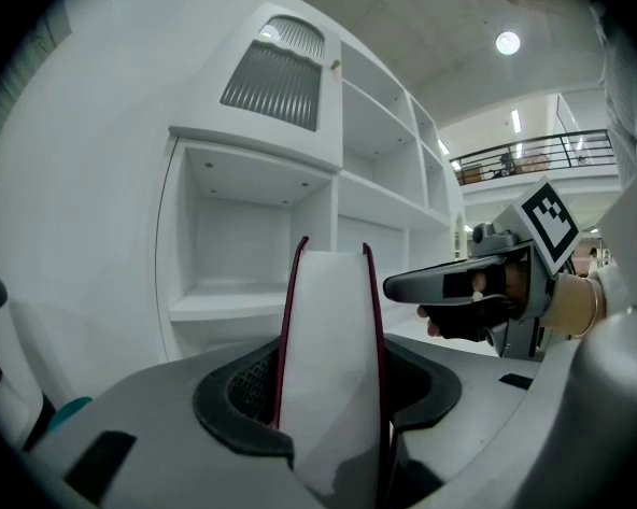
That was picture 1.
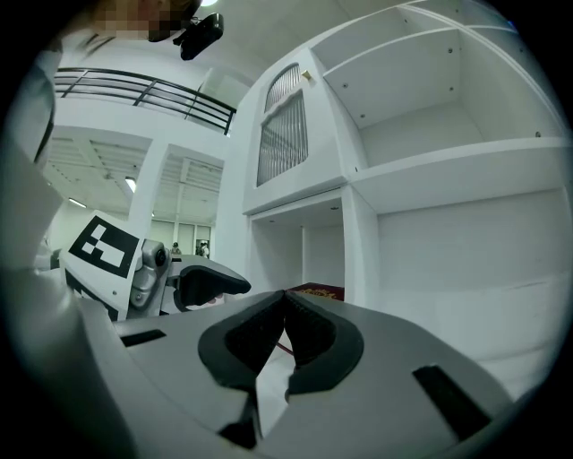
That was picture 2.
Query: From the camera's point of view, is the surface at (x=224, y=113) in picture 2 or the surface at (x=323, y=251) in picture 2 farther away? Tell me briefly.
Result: Farther: the surface at (x=224, y=113) in picture 2
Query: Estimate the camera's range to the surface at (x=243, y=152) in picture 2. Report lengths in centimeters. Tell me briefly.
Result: 116.0 centimeters.
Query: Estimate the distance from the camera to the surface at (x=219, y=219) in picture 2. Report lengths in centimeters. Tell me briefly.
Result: Somewhere near 142.9 centimeters.
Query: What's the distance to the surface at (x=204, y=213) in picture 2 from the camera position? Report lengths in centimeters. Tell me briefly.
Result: Around 408.1 centimeters.
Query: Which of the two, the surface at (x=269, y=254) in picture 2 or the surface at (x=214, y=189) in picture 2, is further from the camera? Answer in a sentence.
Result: That would be the surface at (x=214, y=189) in picture 2.
